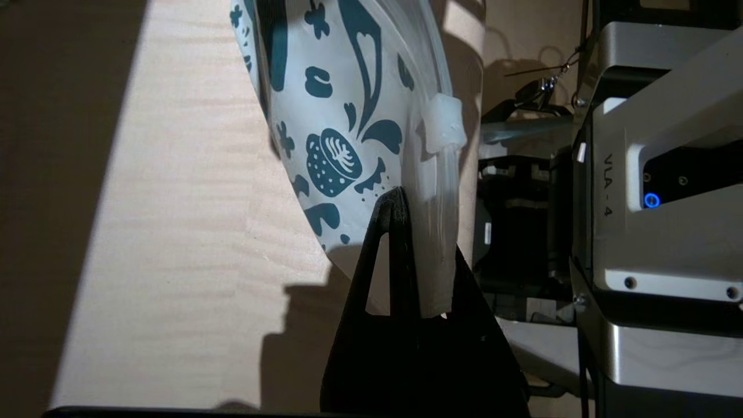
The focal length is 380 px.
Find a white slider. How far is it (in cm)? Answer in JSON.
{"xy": [444, 122], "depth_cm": 8.1}
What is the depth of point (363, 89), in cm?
12.5
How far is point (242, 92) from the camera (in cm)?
21.7
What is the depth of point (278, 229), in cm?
20.5
